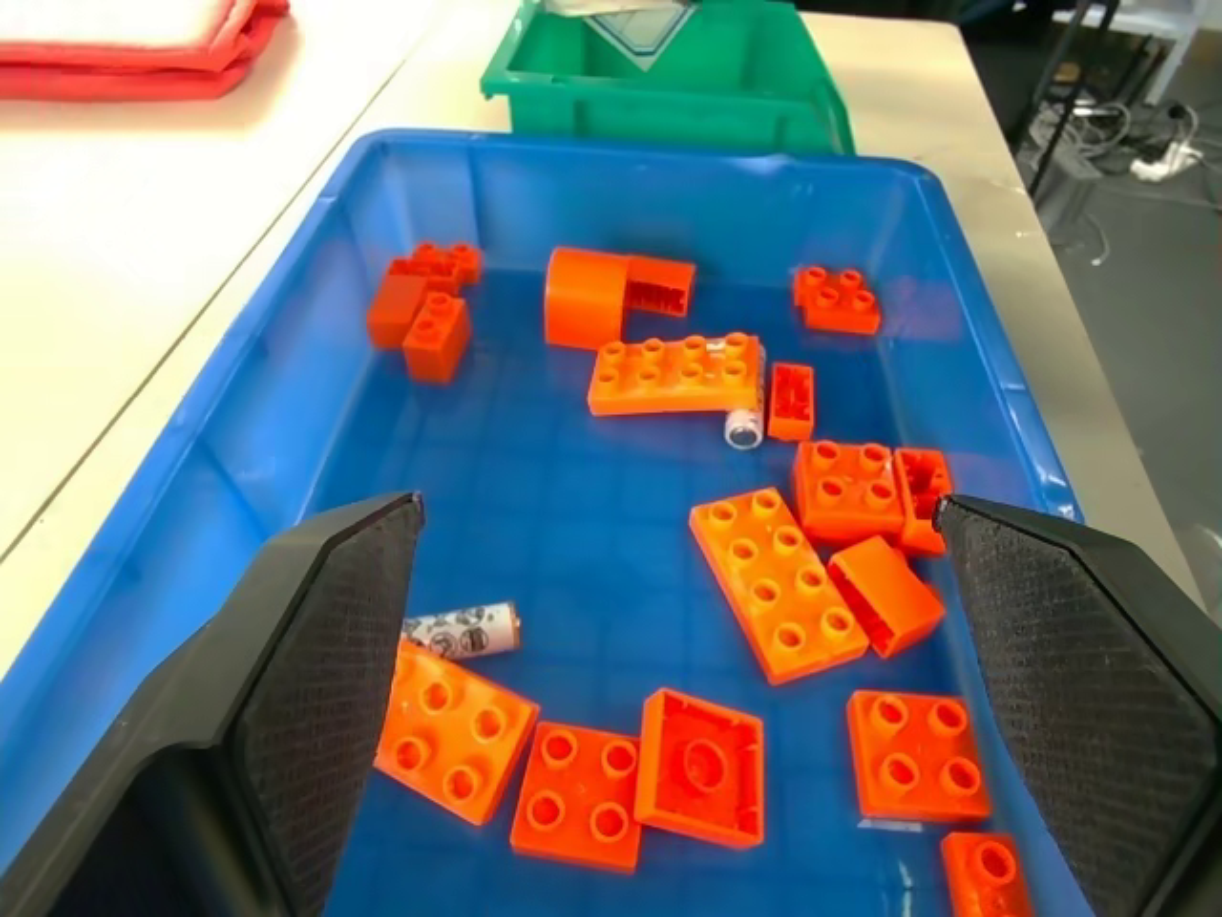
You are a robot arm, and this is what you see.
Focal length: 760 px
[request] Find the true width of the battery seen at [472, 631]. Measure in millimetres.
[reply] approx. 13 millimetres
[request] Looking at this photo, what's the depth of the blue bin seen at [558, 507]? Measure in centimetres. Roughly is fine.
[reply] approx. 25 centimetres
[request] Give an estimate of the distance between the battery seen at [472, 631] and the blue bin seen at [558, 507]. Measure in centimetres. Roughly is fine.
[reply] approx. 6 centimetres
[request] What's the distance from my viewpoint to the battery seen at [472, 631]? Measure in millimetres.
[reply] approx. 205 millimetres
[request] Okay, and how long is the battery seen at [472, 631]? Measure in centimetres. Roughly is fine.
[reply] approx. 3 centimetres
